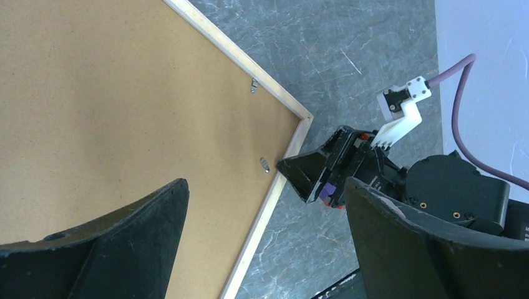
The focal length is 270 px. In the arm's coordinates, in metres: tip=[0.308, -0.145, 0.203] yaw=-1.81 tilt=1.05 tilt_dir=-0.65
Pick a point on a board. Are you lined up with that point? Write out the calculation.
Board: at (133, 112)
Where the gripper would land if it went straight down: (171, 173)
Offset right in the image: about -0.041 m
Offset up in the image: about 0.064 m
Image right, in the arm's axes = (cos(yaw), sin(yaw)) = (cos(-1.81), sin(-1.81)) = (-0.237, -0.972)
Image up, in the arm's axes = (-sin(yaw), cos(yaw)) = (0.972, -0.237)
Move = offset right * image right + offset up * image up = -0.041 * (-0.237, -0.972) + 0.064 * (0.972, -0.237) = (0.072, 0.025) m
Goal = tip + move = (0.308, -0.145) + (0.072, 0.025) = (0.380, -0.120) m
Length of the move = sqrt(0.072^2 + 0.025^2) = 0.076 m
Lined up (within 0.02 m)? 0.076 >= 0.02, so no
